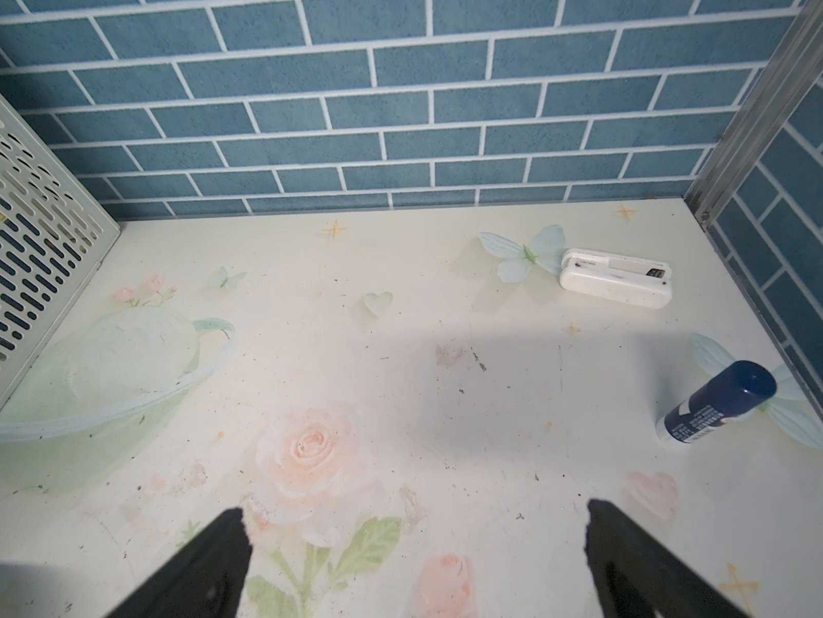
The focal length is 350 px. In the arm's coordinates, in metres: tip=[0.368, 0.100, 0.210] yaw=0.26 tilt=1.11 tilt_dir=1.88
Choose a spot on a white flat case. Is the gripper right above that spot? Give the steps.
White flat case: at (614, 278)
Spot straight below the gripper: (434, 573)
Gap right in the picture ≈ 0.195 m
Gap up in the picture ≈ 0.236 m
Picture right, in the arm's axes = (cos(yaw), sin(yaw)) = (cos(0.26), sin(0.26)) = (0.966, 0.257)
Picture up, in the arm's axes = (-sin(yaw), cos(yaw)) = (-0.257, 0.966)
Move = gap right × picture right + gap up × picture up = 0.195 × (0.966, 0.257) + 0.236 × (-0.257, 0.966) = (0.128, 0.278) m
Goal = tip + move = (0.368, 0.100) + (0.128, 0.278) = (0.496, 0.378) m
Distance to move = √(0.128² + 0.278²) = 0.306 m
Lined up (within 0.02 m)? 0.306 ≥ 0.02, so no
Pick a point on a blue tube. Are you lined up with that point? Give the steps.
Blue tube: at (715, 405)
Spot straight below the gripper: (434, 573)
Gap right in the picture ≈ 0.199 m
Gap up in the picture ≈ 0.087 m
Picture right, in the arm's axes = (cos(yaw), sin(yaw)) = (cos(0.26), sin(0.26)) = (0.966, 0.257)
Picture up, in the arm's axes = (-sin(yaw), cos(yaw)) = (-0.257, 0.966)
Move = gap right × picture right + gap up × picture up = 0.199 × (0.966, 0.257) + 0.087 × (-0.257, 0.966) = (0.170, 0.135) m
Goal = tip + move = (0.368, 0.100) + (0.170, 0.135) = (0.538, 0.235) m
Distance to move = √(0.170² + 0.135²) = 0.217 m
Lined up (within 0.02 m)? 0.217 ≥ 0.02, so no
